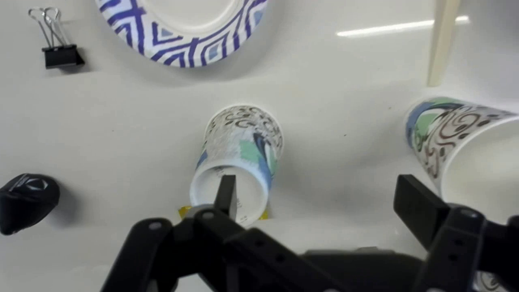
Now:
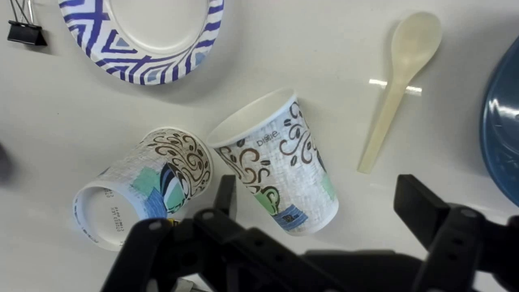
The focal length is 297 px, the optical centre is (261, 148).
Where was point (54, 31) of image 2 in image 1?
[89, 45]
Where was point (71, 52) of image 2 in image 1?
[111, 63]
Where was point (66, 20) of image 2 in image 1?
[111, 23]
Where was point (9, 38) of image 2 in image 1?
[47, 66]
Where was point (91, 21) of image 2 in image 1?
[133, 17]
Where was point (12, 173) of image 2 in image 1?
[78, 209]
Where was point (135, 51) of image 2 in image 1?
[181, 37]
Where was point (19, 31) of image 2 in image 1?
[56, 56]
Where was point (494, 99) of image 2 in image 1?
out of view
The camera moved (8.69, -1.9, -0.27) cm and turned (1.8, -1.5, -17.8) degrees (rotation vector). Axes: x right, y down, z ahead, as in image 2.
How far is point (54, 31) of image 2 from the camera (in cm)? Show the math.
In image 1: (89, 45)
Lens distortion: small
Without the rotation = (89, 45) rotated by (-1.8, 1.5, 17.8) degrees = (138, 11)
Parallax in x = 138 - 54 = 84 px
Pixels from centre = 138 - 261 = -123 px
Depth = (focal length * move right - pixels from centre * move ahead) / parallax = (297 * 8.69 - (-123) * (-0.27)) / 84 = (2580.93 - 33.21) / 84 = 2547.72 / 84 = 30.3 cm
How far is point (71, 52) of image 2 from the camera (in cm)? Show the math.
In image 1: (111, 63)
Lens distortion: small
Without the rotation = (111, 63) rotated by (-1.8, 1.5, 17.8) degrees = (153, 34)
Parallax in x = 153 - 71 = 82 px
Pixels from centre = 153 - 261 = -108 px
Depth = (focal length * move right - pixels from centre * move ahead) / parallax = (297 * 8.69 - (-108) * (-0.27)) / 82 = (2580.93 - 29.16) / 82 = 2551.77 / 82 = 31.1 cm
